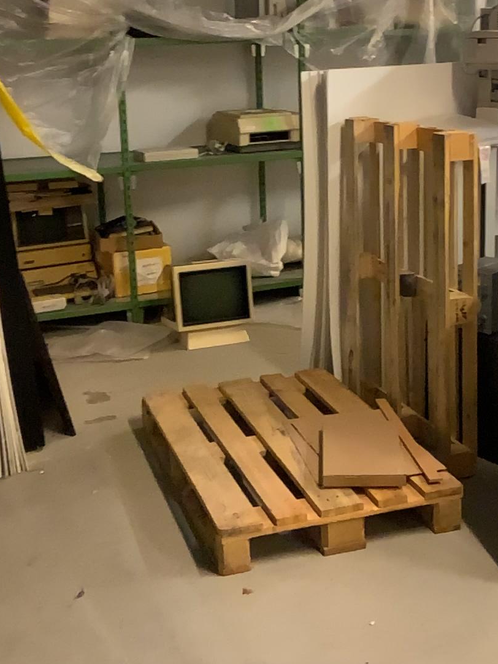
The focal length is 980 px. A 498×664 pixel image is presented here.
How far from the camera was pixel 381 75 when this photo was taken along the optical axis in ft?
12.8

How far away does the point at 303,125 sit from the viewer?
3.95 meters

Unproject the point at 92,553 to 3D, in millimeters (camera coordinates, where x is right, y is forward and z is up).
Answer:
(-478, 3065, -673)

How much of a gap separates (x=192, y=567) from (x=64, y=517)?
569 millimetres

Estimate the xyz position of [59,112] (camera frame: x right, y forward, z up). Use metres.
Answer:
(-0.96, 4.91, 1.11)

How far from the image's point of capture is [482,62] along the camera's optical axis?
12.3ft

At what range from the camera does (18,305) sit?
3564 mm

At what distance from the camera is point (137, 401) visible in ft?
13.6

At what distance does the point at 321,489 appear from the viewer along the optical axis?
122 inches

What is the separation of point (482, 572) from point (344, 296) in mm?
1569

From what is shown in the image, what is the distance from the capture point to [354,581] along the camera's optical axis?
112 inches

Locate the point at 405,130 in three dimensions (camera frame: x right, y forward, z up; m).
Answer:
(0.57, 3.51, 0.73)

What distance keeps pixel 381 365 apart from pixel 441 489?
35.9 inches

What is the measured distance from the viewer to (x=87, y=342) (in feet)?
16.3

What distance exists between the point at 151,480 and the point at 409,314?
114cm

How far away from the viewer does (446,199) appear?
3.52 m
